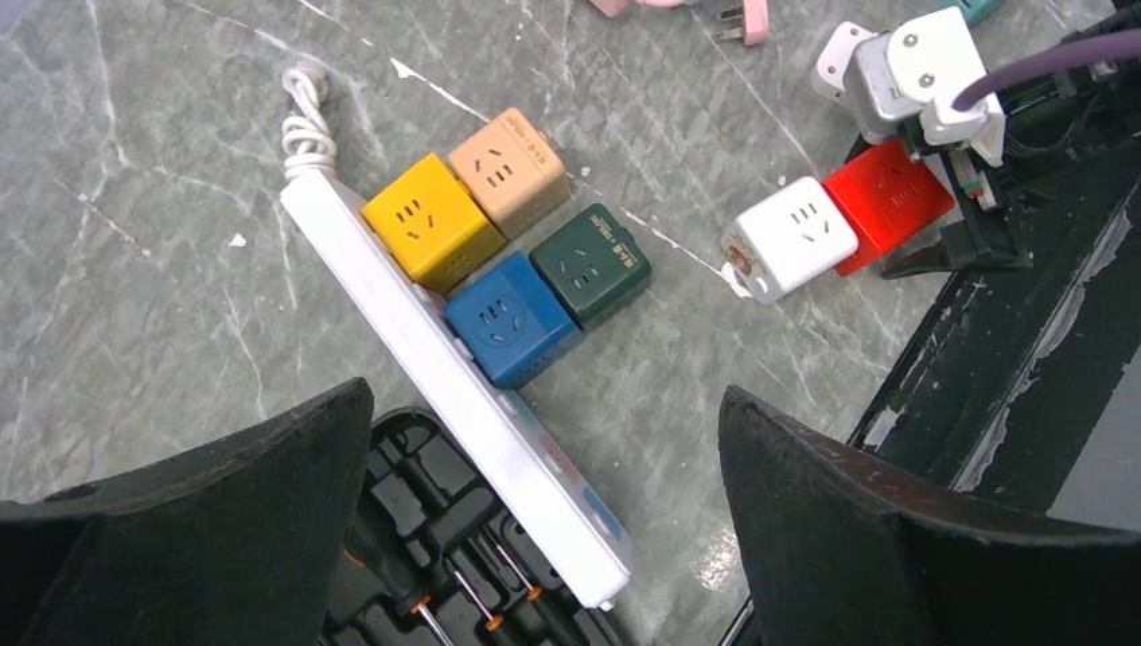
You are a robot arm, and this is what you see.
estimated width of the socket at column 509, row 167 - 5.8 cm
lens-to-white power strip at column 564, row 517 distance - 30.7 cm
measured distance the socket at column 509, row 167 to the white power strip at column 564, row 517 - 21.1 cm
